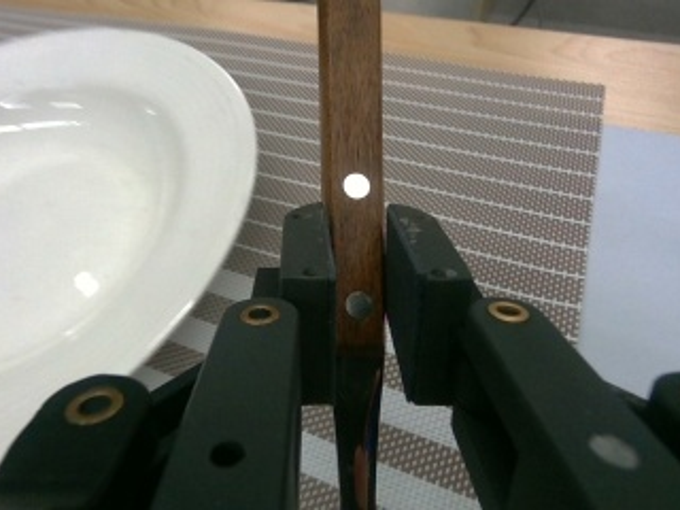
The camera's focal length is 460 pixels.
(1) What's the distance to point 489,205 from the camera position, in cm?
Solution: Around 19.1 cm
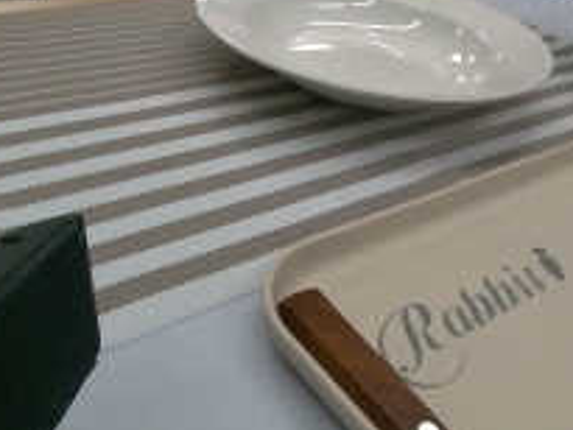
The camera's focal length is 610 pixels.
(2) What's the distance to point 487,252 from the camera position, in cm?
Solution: Around 24.4 cm
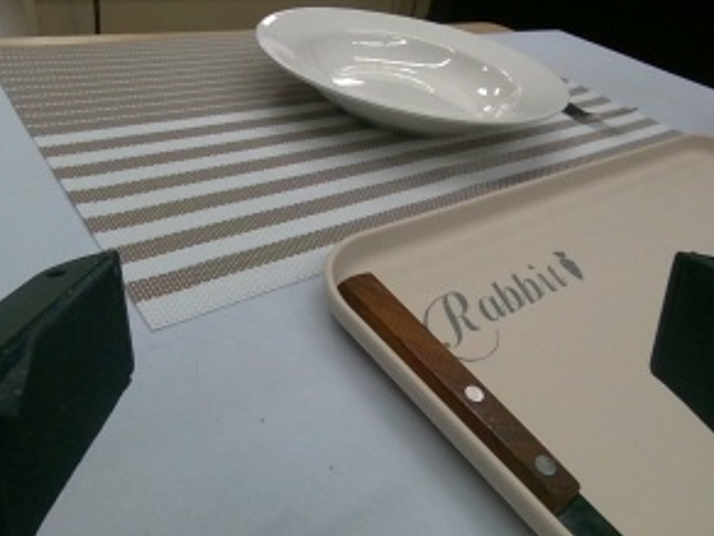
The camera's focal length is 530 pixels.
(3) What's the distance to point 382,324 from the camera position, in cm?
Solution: Around 17.9 cm
